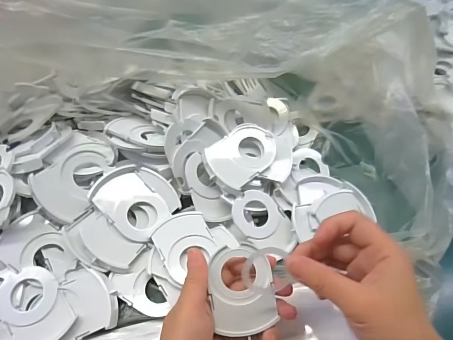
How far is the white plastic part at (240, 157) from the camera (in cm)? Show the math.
Endpoints: (213, 177), (270, 132)
True size ≈ 7.9 cm
Apparent size = √((270 - 213)² + (177 - 132)²) = 73 px
Focal length ≈ 340 px
Depth = focal length · true size / apparent size = 340 · 7.9 / 73 = 36.8 cm
